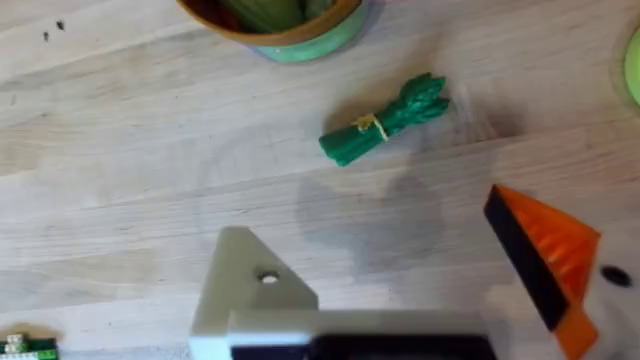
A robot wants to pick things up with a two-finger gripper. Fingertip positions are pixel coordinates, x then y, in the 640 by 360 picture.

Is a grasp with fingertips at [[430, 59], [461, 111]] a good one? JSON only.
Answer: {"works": false, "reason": "slips"}

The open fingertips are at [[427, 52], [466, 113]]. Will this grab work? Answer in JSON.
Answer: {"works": false, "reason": "slips"}

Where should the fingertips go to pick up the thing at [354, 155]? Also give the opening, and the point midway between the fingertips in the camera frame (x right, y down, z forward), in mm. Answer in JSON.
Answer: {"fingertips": [[369, 98], [400, 148]], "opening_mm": 46, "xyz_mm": [52, -46, 282]}

